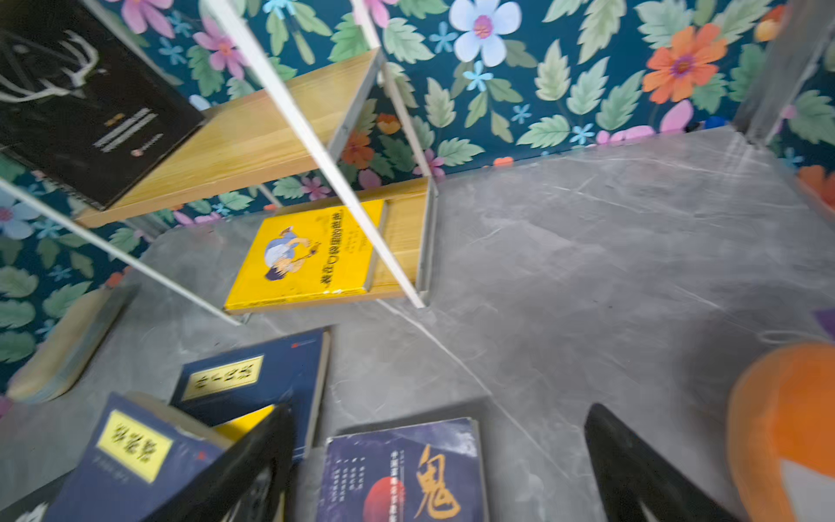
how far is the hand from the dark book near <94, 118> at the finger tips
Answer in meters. About 0.395 m straight-line.
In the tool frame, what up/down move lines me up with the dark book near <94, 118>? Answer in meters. Shift 0.068 m up.
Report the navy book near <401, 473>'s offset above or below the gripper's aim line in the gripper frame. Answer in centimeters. You'd move 17.6 cm down.
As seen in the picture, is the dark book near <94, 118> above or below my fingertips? The dark book near <94, 118> appears above the fingertips in the picture.
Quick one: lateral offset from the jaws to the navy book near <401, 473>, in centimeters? About 2.7 cm left.
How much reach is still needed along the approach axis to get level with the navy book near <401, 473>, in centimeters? Something like 7.8 cm.
